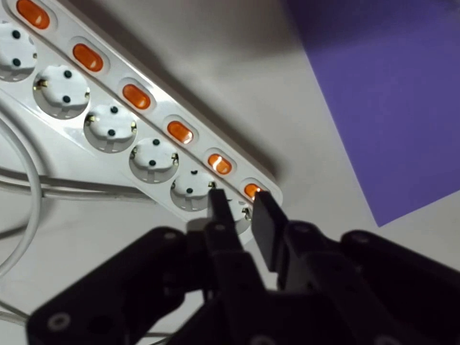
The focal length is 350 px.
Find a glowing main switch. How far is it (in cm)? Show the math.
Position in the image: (87, 56)
Endpoints: (74, 46), (101, 68)
Span in pixels = sqrt((101 - 74)**2 + (68 - 46)**2) = 35 px
Physical span ~ 2.2 cm
Depth = focal length * physical span / span in pixels = 350 * 2.2 / 35 = 22.0 cm
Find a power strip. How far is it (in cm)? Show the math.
Position in the image: (25, 42)
Endpoints: (61, 134), (122, 48)
Span in pixels = sqrt((122 - 61)**2 + (134 - 48)**2) = 105 px
Physical span ~ 7.7 cm
Depth = focal length * physical span / span in pixels = 350 * 7.7 / 105 = 25.7 cm
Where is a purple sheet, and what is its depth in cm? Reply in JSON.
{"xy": [394, 49], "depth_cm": 28.2}
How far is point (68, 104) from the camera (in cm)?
26.8
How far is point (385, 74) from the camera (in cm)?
29.2
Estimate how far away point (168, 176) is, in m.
0.289
